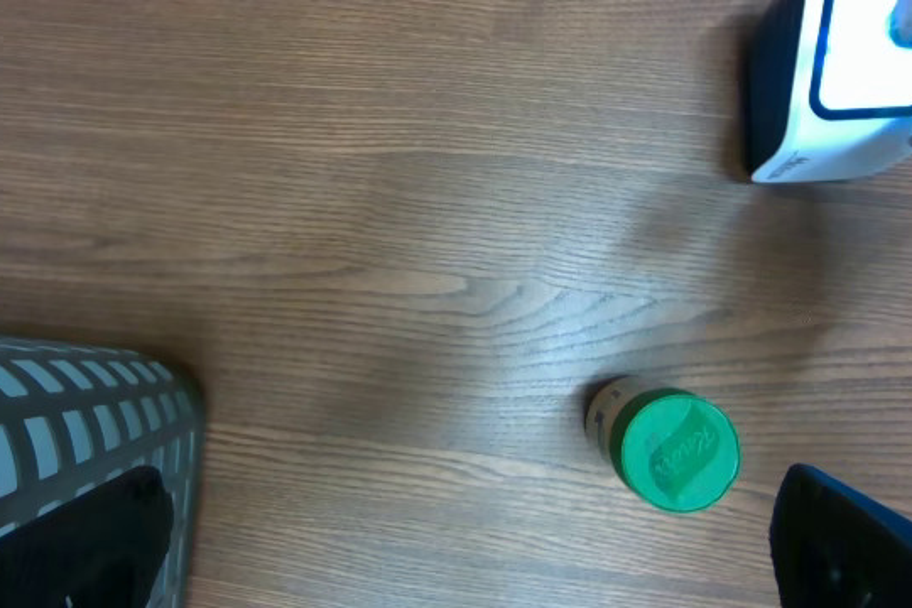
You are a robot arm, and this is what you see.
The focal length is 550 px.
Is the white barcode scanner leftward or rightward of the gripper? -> right
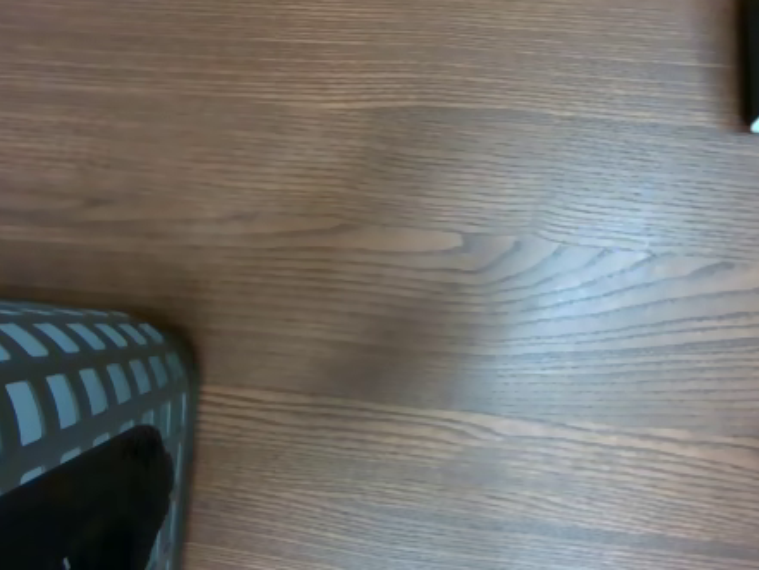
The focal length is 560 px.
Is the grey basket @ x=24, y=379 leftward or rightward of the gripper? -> left
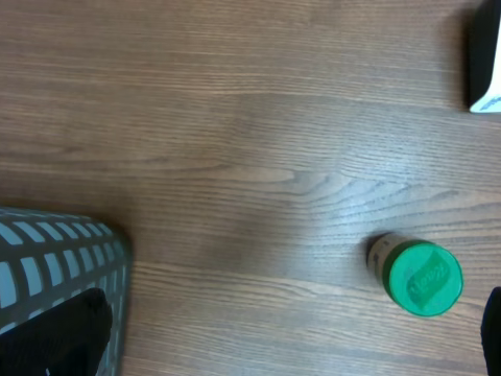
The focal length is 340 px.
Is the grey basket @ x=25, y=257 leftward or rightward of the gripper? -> left
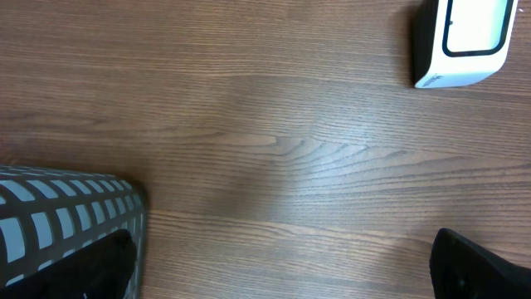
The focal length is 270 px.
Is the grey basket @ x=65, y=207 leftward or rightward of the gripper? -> left
